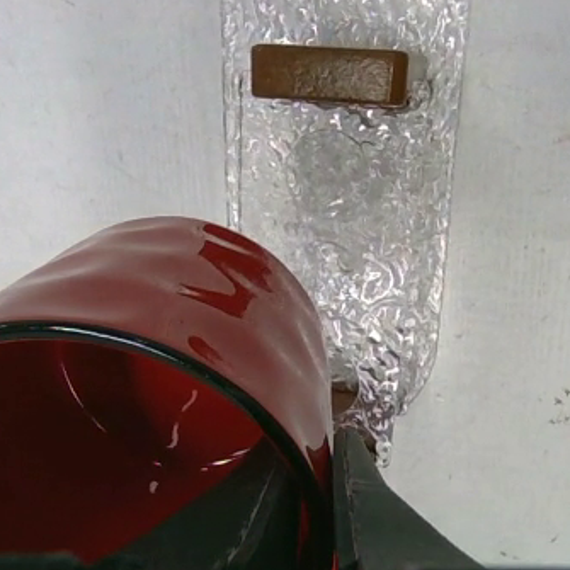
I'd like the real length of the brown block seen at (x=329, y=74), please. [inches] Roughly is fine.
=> I'd put the brown block seen at (x=329, y=74) at 2 inches.
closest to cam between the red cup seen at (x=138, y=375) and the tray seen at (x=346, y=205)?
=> Pretty sure it's the red cup.
